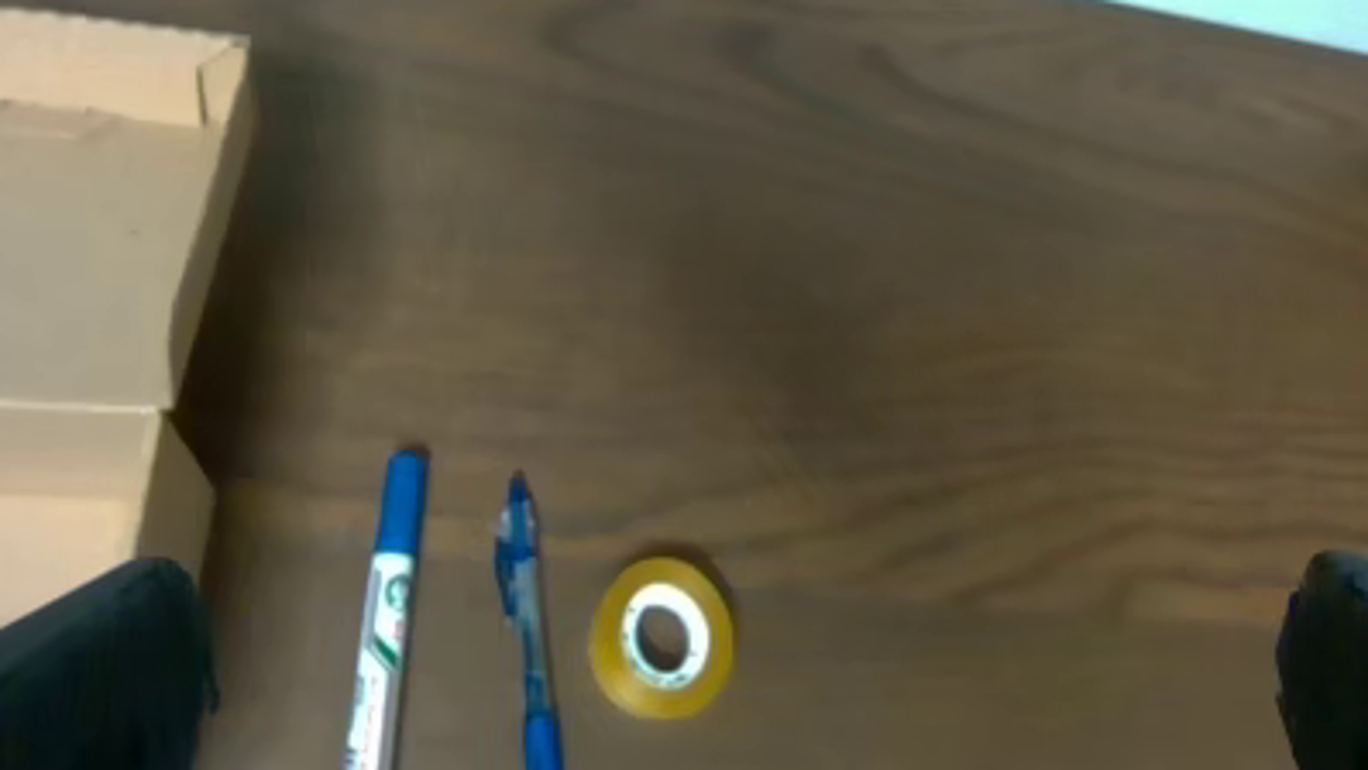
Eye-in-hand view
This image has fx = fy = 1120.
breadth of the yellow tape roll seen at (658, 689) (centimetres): 5.4
